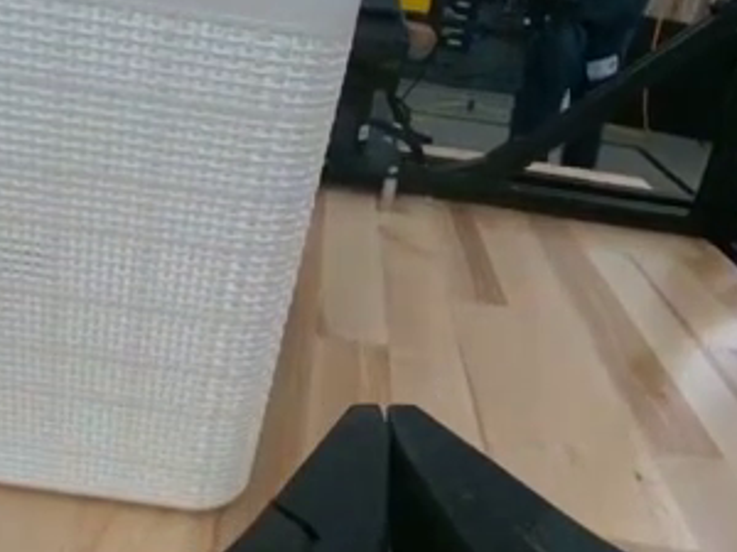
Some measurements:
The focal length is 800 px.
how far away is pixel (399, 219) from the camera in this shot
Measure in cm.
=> About 67 cm.
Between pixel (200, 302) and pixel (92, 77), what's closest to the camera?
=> Pixel (92, 77).
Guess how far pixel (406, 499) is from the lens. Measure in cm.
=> About 9 cm.
